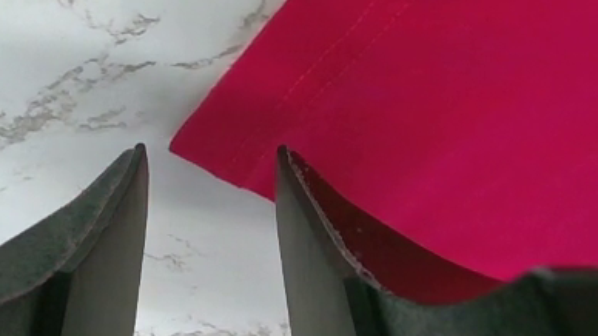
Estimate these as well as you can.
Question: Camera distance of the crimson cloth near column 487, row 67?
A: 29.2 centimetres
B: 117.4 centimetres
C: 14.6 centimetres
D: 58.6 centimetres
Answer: C: 14.6 centimetres

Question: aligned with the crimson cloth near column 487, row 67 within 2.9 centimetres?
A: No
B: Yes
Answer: A: No

